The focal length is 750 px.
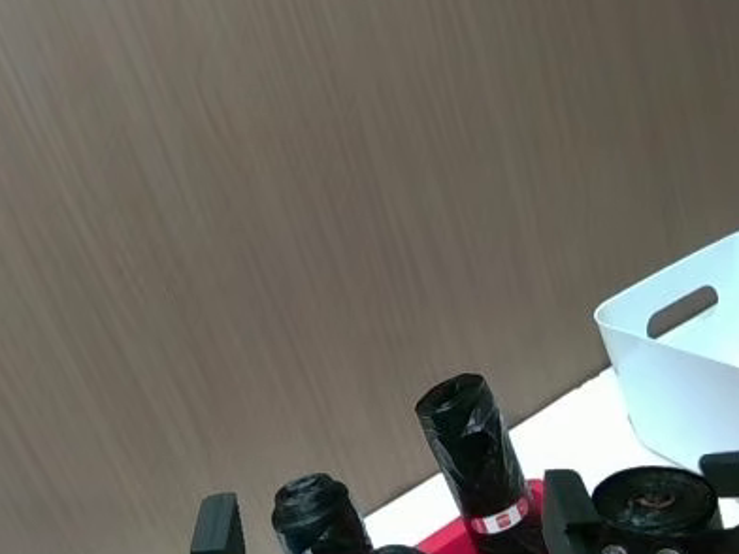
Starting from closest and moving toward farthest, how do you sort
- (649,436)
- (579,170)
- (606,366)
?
(649,436) → (579,170) → (606,366)

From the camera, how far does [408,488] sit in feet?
2.075

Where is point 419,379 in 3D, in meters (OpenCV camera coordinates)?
(0.041, 0.085, 0.621)

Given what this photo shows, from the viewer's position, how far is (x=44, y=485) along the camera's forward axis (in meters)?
0.496

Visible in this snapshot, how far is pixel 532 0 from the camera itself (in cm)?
61.2

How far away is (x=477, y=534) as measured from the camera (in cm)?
41.8

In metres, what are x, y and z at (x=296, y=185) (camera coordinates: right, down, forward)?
(-0.054, -0.068, 0.549)

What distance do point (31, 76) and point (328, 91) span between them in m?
0.203

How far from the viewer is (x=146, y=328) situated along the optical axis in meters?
0.515

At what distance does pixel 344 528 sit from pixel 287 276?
0.230m

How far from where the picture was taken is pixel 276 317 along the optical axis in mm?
556

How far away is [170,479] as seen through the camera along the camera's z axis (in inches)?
21.11

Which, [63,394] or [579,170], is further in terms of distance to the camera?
[579,170]

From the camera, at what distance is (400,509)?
621 millimetres

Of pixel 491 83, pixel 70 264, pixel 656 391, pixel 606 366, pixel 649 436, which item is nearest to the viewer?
pixel 70 264

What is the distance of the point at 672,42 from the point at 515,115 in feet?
0.614

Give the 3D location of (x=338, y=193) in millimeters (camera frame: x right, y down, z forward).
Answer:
(-24, -64, 565)

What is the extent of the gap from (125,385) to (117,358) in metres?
0.020

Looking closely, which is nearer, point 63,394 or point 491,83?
point 63,394

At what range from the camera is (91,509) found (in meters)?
0.513

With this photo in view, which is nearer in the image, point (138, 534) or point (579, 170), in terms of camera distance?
point (138, 534)

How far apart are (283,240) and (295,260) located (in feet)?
0.060

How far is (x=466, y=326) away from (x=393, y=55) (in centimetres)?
23.1
